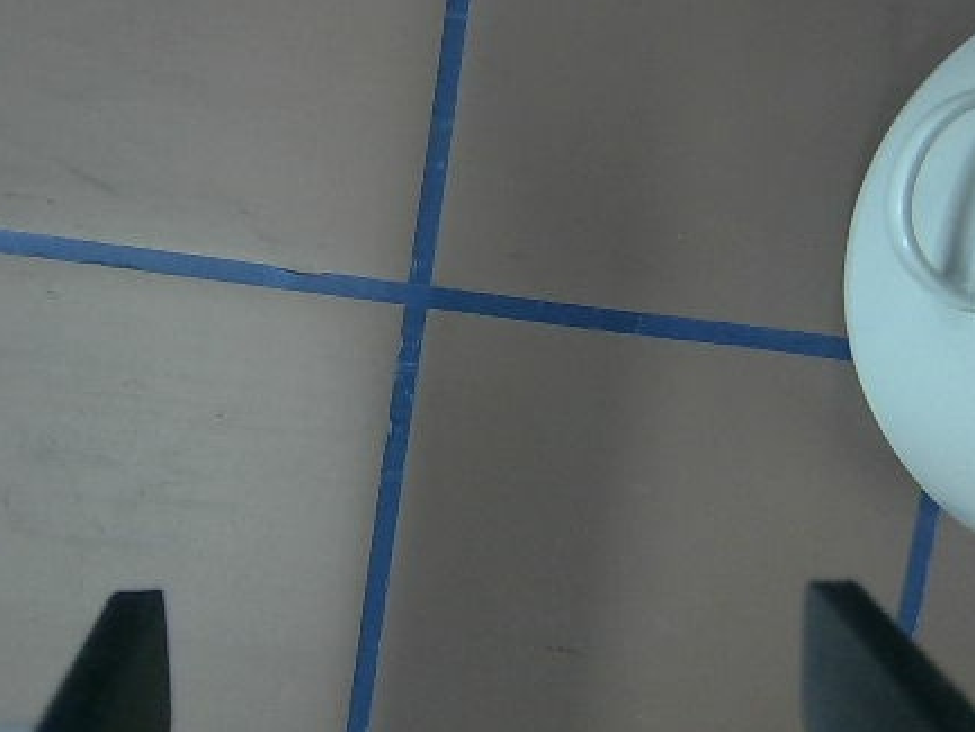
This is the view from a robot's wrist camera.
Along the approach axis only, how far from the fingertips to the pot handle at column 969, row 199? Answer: 19.7cm.
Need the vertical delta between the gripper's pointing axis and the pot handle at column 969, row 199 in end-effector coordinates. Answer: Up by 4.9cm.
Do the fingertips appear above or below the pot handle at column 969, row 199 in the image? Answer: Below.
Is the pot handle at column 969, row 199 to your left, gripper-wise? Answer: No.
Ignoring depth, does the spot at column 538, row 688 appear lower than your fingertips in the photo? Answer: Yes.
